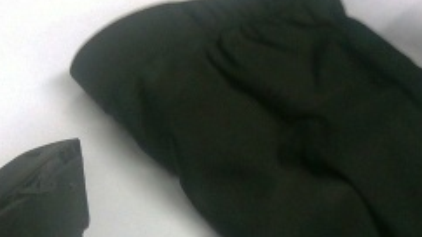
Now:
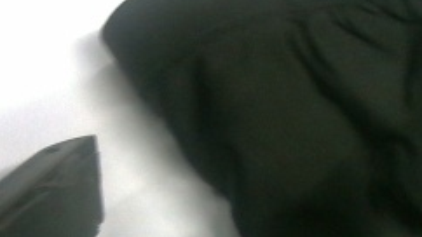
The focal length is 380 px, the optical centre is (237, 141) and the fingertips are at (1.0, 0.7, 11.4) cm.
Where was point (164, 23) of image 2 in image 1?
[113, 53]
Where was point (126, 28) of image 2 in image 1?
[87, 62]
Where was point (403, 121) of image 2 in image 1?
[316, 102]
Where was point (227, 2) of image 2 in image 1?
[159, 31]
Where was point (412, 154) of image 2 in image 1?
[324, 126]
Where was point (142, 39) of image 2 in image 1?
[99, 69]
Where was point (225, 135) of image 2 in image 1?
[168, 127]
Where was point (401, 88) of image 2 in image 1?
[311, 77]
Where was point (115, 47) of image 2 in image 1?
[80, 77]
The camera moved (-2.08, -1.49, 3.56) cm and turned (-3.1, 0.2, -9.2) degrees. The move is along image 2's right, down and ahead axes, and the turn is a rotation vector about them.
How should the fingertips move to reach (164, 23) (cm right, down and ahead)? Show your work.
Same point in image 1: (113, 53)
Lens distortion: small
Without the rotation = (113, 53) rotated by (3.1, -0.2, 9.2) degrees = (127, 12)
Parallax in x = 127 - 164 = -37 px
Pixels from centre = 127 - 237 = -110 px
Depth = (focal length * move right - pixels from centre * move ahead) / parallax = (380 * (-2.08) - (-110) * 3.56) / (-37) = (-790.4 - (-391.6)) / (-37) = -398.8 / (-37) = 10.8 cm
Right of the camera = (x - centre x) * depth / focal length = (164 - 237) * 10.8 / 380 = -2.1 cm
Down from the camera = (y - centre y) * depth / focal length = (23 - 141) * 10.8 / 380 = -3.4 cm
From the fingertips = (right, down, depth) - fingertips = (-2.1, -3.4, 10.8) - (1.0, 0.7, 11.4) = (-3.1, -4.1, -0.6) cm
Would closing now pinch that exact spot? no
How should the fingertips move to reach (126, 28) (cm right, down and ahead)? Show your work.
Same point in image 1: (87, 62)
Lens distortion: small
Without the rotation = (87, 62) rotated by (3.1, -0.2, 9.2) degrees = (100, 17)
Parallax in x = 100 - 126 = -26 px
Pixels from centre = 100 - 237 = -137 px
Depth = (focal length * move right - pixels from centre * move ahead) / parallax = (380 * (-2.08) - (-137) * 3.56) / (-26) = (-790.4 - (-487.72)) / (-26) = -302.68 / (-26) = 11.6 cm
Right of the camera = (x - centre x) * depth / focal length = (126 - 237) * 11.6 / 380 = -3.4 cm
Down from the camera = (y - centre y) * depth / focal length = (28 - 141) * 11.6 / 380 = -3.4 cm
From the fingertips = (right, down, depth) - fingertips = (-3.4, -3.4, 11.6) - (1.0, 0.7, 11.4) = (-4.4, -4.1, 0.2) cm
Would closing now pinch that exact spot? no
